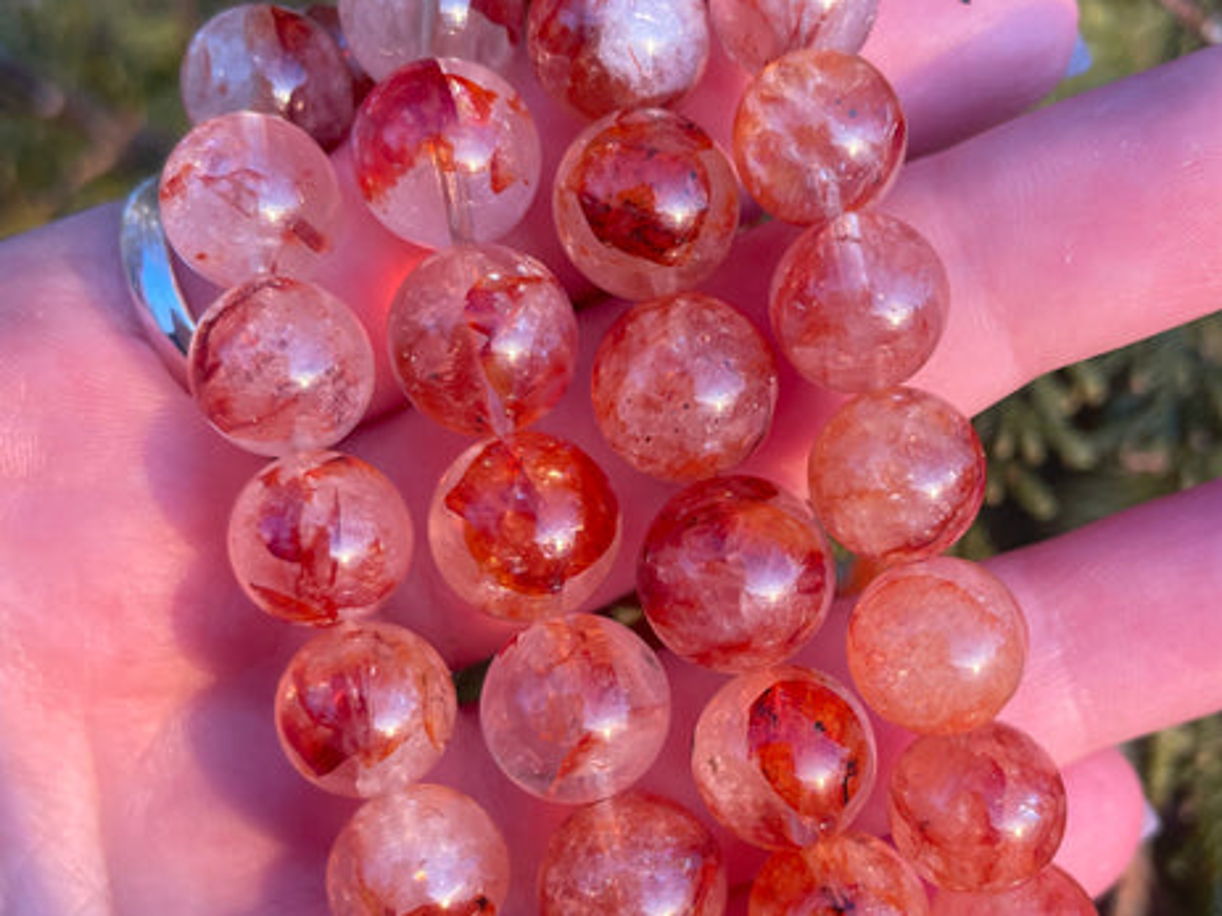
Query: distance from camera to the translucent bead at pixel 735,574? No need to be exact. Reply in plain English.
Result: 14 centimetres from the camera.
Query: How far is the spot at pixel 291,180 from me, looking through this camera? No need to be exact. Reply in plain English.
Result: About 14 centimetres.
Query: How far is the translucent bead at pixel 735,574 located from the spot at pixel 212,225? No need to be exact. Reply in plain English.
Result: Straight line: 4 centimetres.
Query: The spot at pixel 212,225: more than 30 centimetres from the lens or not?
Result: no
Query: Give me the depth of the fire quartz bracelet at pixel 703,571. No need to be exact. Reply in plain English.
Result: 14 centimetres, roughly.
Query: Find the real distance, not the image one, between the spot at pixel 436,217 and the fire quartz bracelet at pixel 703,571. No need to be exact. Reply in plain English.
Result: I get 3 centimetres.
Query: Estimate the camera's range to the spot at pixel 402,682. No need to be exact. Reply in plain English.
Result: Approximately 14 centimetres.
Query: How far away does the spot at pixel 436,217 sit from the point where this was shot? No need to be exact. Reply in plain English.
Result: The camera is 15 centimetres from the spot at pixel 436,217.
